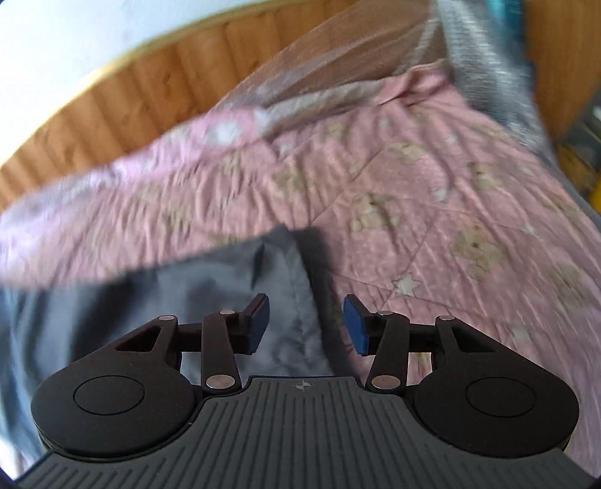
Prompt: distance from the trousers near x=225, y=286 to the quilt near x=432, y=211, in centimetres? Number only.
Response: 19.9

Prompt: Range to the trousers near x=225, y=286, in centimetres? Number only.
Response: 23.3

Prompt: Estimate how far the point at x=390, y=92 lies from the point at x=528, y=123 in the physical scene. (in centimetres) Number only.
Response: 23.9

